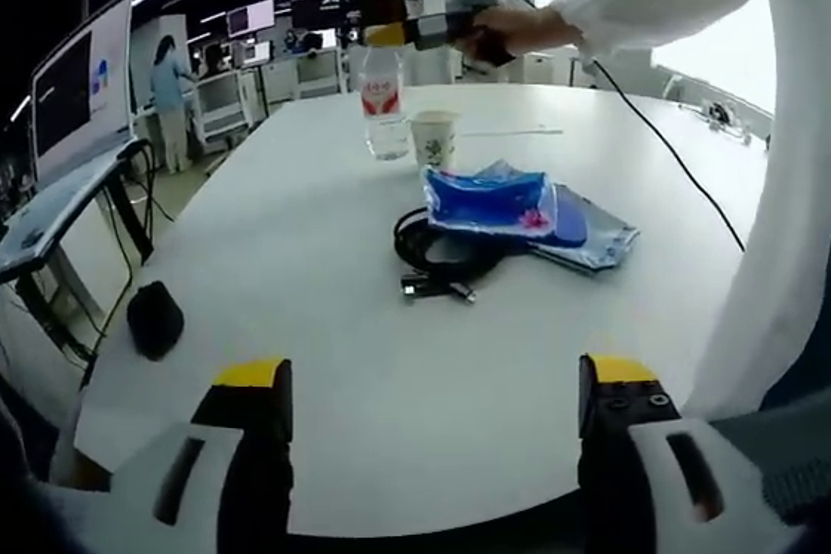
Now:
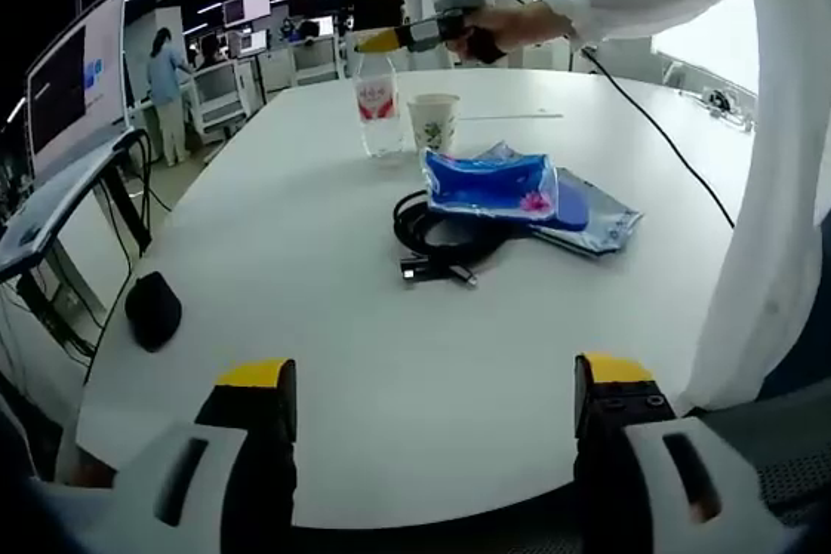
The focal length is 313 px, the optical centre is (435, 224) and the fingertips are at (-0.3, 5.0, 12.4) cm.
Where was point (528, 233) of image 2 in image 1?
[526, 250]
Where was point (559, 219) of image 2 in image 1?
[557, 237]
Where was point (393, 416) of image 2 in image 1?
[390, 429]
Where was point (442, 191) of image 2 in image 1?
[442, 208]
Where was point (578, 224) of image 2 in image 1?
[576, 241]
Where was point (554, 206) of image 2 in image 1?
[553, 223]
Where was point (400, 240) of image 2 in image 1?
[401, 257]
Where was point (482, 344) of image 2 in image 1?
[480, 359]
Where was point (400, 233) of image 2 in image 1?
[401, 250]
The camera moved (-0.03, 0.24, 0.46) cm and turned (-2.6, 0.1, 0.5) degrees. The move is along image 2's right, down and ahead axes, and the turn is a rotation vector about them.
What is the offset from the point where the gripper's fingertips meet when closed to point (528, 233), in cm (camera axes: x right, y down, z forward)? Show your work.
Match in image 1: (526, 250)
Lens distortion: small
With the camera's turn undone = (526, 250) rotated by (2.6, -0.1, -0.5) degrees = (525, 235)
Parallax in x = 525 - 528 = -3 px, too small to triangulate
Depth ≈ 29.7 cm
Right of the camera ≈ 9.0 cm
Down from the camera ≈ 0.9 cm
Offset = (right, down, depth) - fingertips = (9.0, 0.9, 29.7) - (-0.3, 5.0, 12.4) = (9.3, -4.1, 17.3) cm
Between the fingers? no
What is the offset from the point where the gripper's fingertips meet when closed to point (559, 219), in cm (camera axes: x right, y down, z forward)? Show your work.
Match in image 1: (557, 237)
Lens distortion: small
With the camera's turn undone = (557, 237) rotated by (2.6, -0.1, -0.5) degrees = (556, 222)
Parallax in x = 556 - 559 = -3 px, too small to triangulate
Depth ≈ 29.9 cm
Right of the camera ≈ 12.5 cm
Down from the camera ≈ -0.4 cm
Offset = (right, down, depth) - fingertips = (12.5, -0.4, 29.9) - (-0.3, 5.0, 12.4) = (12.8, -5.4, 17.5) cm
Between the fingers? no
